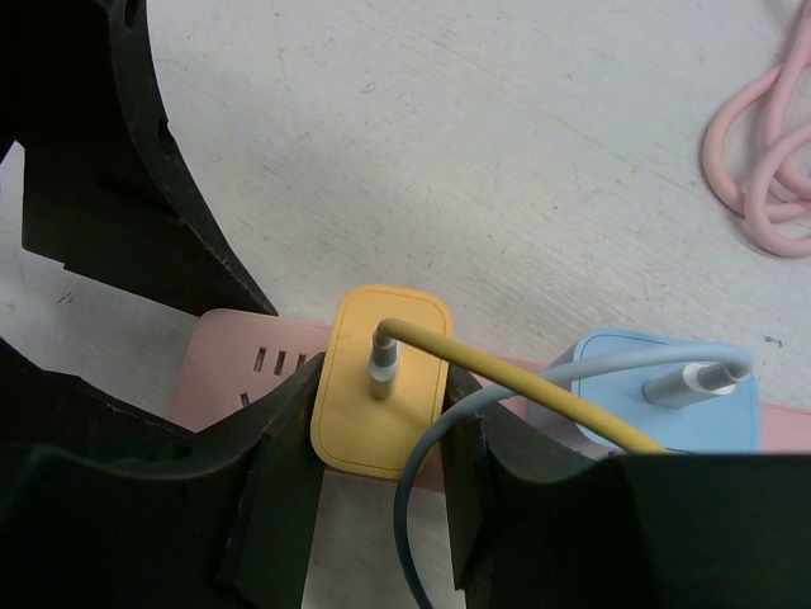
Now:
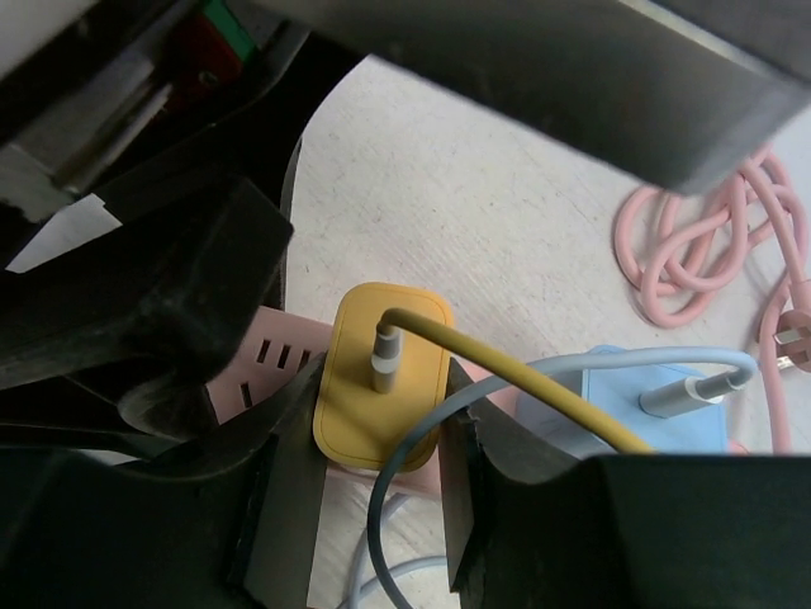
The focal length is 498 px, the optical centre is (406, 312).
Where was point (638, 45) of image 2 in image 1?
out of view
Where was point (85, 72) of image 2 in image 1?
out of view
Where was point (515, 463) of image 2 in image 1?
on the gripper
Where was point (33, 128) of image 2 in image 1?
out of view
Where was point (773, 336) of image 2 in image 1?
out of view
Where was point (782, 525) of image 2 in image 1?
on the gripper
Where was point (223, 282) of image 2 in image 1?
moved
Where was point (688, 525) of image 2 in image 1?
on the gripper
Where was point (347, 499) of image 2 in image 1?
hidden
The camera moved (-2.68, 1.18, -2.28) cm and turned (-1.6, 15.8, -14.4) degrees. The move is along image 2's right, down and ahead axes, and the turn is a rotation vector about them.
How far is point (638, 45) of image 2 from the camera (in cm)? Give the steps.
In image 1: out of view, so can't triangulate
Estimated depth ~ 2.9 cm
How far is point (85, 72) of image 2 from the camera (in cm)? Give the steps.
In image 1: out of view, so can't triangulate
Estimated depth ~ 4.8 cm
